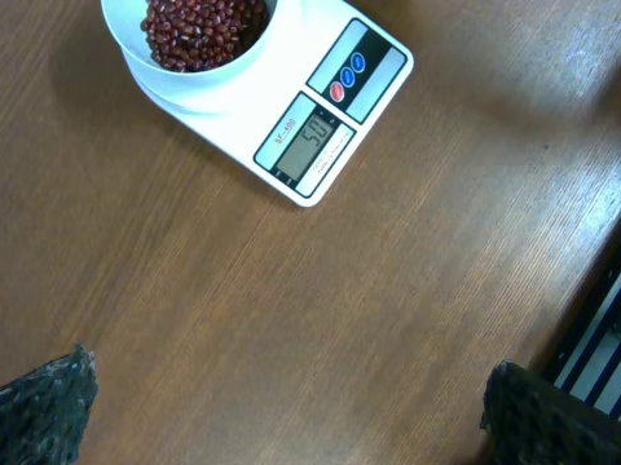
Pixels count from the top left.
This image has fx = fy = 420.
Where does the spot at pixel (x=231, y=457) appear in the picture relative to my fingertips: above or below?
below
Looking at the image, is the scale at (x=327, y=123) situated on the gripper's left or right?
right
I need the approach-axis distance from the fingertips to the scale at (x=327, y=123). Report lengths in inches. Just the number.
10.6
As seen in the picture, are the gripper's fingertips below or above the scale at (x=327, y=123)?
below
